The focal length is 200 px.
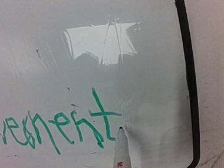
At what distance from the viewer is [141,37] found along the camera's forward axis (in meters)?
0.130

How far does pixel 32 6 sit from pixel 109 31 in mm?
60

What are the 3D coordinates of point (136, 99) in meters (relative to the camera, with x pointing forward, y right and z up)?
(0.147, 0.017, -0.011)

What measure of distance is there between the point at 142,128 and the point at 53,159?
0.317ft

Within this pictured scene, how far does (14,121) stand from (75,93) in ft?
0.247

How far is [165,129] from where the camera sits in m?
0.153

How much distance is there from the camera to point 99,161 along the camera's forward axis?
0.176 meters

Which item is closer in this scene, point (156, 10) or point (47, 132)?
point (156, 10)

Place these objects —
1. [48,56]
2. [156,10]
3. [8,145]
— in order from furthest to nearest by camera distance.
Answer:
[8,145], [48,56], [156,10]

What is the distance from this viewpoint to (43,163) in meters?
0.191

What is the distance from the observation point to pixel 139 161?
0.550ft

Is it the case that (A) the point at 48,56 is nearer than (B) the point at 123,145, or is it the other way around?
(B) the point at 123,145

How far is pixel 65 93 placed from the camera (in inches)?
6.12

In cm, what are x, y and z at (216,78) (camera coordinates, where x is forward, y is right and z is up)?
(22.9, 13.0, 0.6)

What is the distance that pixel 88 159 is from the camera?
6.97 inches

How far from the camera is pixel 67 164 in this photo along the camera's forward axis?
0.184 m

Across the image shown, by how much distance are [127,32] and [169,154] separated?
0.348 ft

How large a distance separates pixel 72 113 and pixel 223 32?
0.248 m

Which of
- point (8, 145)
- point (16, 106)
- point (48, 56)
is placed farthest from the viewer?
point (8, 145)

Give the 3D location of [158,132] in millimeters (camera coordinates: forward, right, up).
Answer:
(155, 36, -38)

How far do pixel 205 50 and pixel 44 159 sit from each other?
0.803 feet

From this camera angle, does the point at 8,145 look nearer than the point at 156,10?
No

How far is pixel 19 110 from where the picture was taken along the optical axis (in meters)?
0.172
